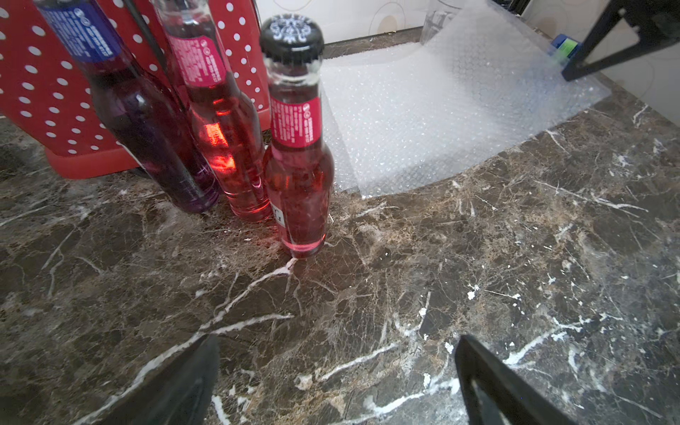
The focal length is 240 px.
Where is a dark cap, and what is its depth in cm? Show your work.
Pixel: (291, 37)
Edge pixels: (259, 38), (323, 38)
Size in the image = 323 − 259 = 64 px
True size ≈ 2.6 cm
Depth = focal length × true size / size in the image = 240 × 2.6 / 64 = 9.8 cm
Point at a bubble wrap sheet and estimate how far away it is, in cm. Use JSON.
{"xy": [430, 107], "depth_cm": 41.6}
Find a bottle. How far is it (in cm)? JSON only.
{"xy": [138, 109], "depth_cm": 17.7}
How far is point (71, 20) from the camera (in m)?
0.132
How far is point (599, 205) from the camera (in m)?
0.356
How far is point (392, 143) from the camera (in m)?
0.368
